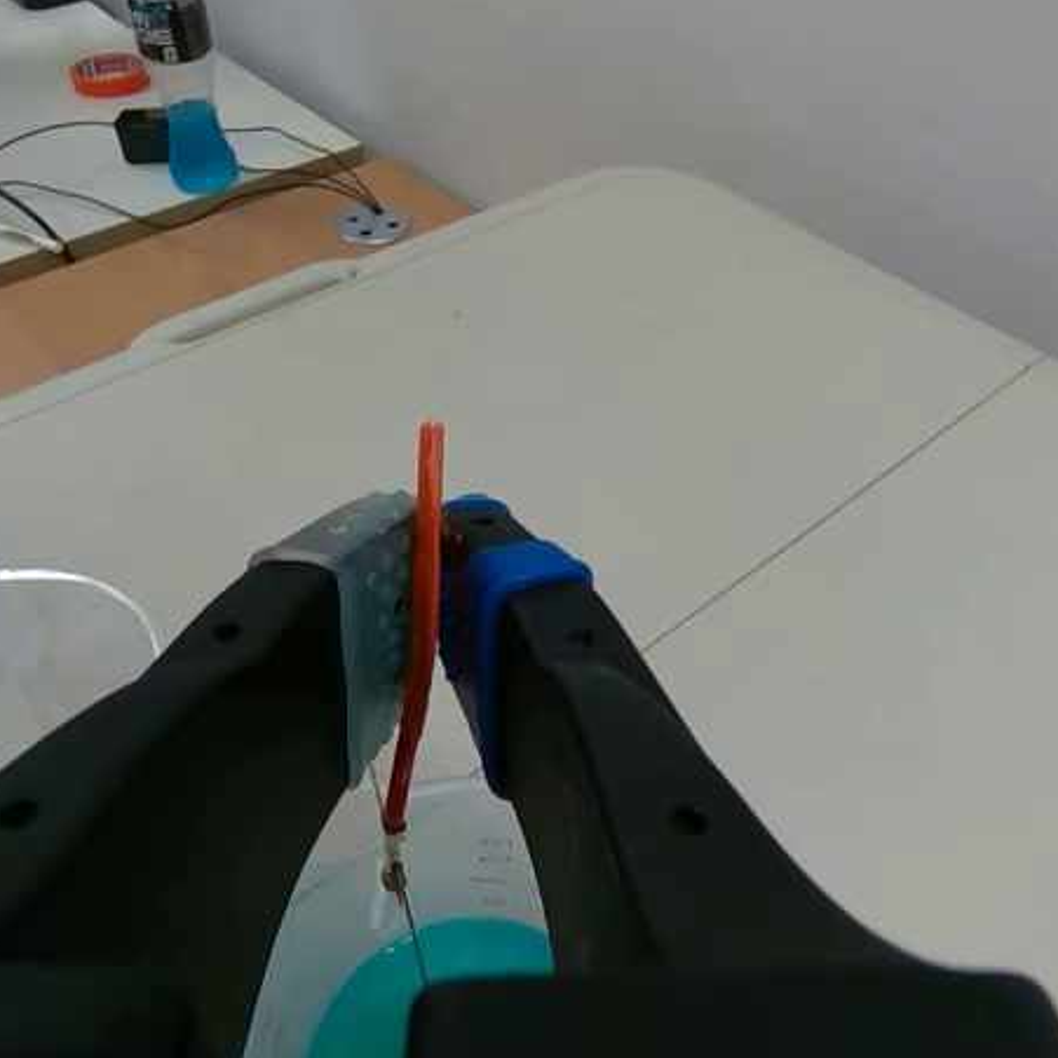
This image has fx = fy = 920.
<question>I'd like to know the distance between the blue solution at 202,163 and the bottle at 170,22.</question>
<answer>roughly 5.6 inches</answer>
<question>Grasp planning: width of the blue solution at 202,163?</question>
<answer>roughly 2.3 inches</answer>
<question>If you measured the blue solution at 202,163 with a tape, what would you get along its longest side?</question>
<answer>roughly 3.5 inches</answer>
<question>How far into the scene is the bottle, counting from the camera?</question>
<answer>roughly 32.6 inches</answer>
